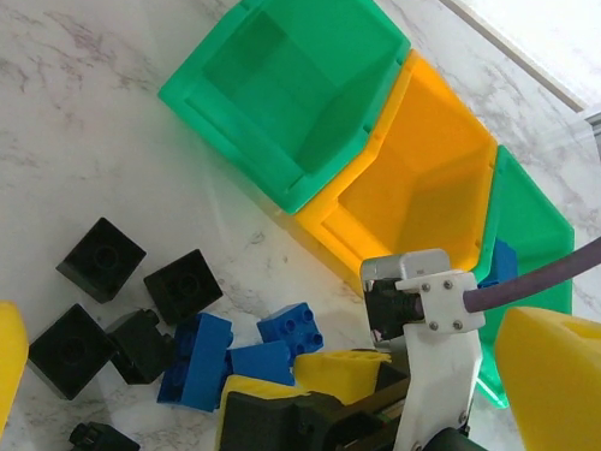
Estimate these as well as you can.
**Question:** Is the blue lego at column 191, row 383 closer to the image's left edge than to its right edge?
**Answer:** Yes

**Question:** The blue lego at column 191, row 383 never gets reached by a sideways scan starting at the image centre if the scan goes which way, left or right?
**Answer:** Right

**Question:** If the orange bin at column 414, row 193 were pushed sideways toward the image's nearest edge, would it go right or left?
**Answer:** Right

